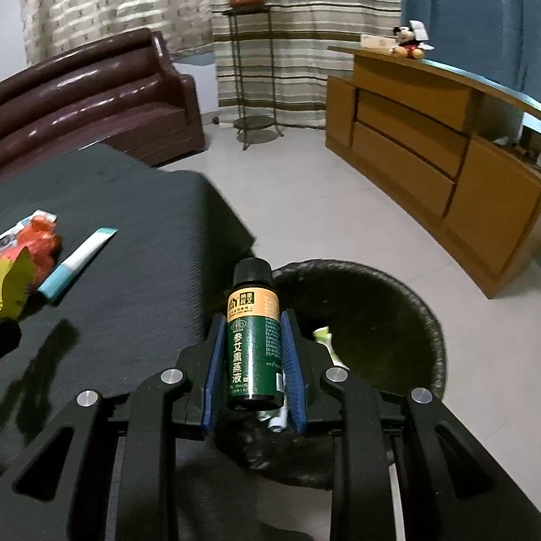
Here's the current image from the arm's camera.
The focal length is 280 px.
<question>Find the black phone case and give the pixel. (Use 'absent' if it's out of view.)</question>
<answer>absent</answer>
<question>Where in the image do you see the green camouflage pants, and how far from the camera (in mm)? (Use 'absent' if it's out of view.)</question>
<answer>absent</answer>
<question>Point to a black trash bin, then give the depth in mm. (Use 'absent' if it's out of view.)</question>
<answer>x=409, y=311, 248 mm</answer>
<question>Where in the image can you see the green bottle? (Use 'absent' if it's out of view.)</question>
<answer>x=253, y=343</answer>
